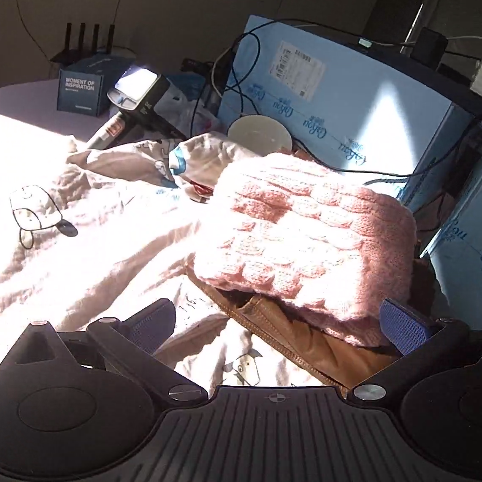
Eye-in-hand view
The fuzzy pink knit sweater is approximately 13.5 centimetres in width.
From the viewpoint of this photo, the dark box at pixel 86,82 is 52.3 centimetres away.
In real life, the fuzzy pink knit sweater is about 20.9 centimetres long.
